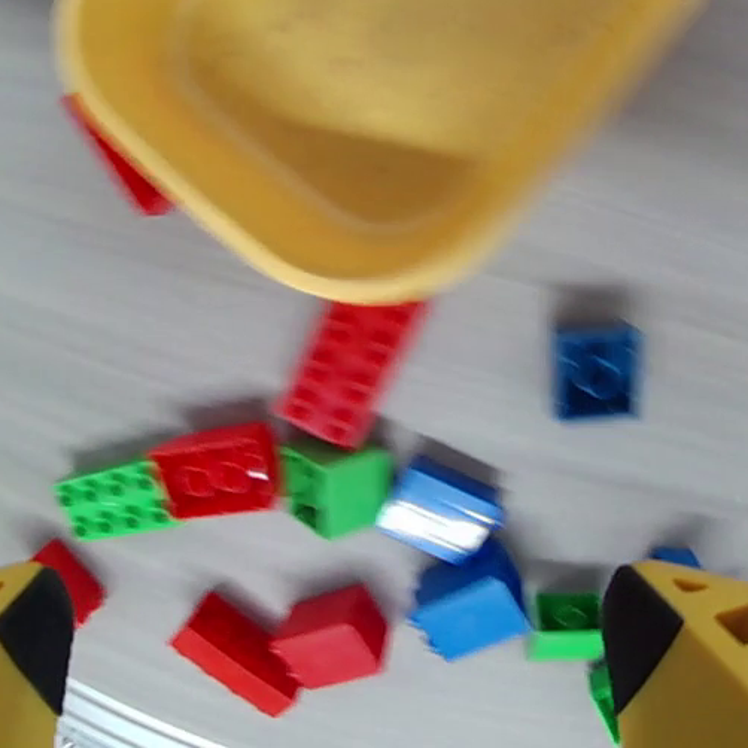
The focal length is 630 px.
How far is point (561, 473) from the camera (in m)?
0.234
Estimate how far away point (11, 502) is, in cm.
29.3
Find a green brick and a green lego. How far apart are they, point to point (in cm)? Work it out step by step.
Green brick: at (118, 501), depth ≈ 25.4 cm
Green lego: at (337, 487), depth ≈ 22.3 cm
Difference in the image plane ≈ 9.9 cm
Depth difference = 25.4 − 22.3 = 3.1 cm
Straight-line distance = √(difference in the image plane² + depth difference²) = √(9.9² + 3.1²) = 10.4 cm
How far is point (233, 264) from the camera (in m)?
0.246
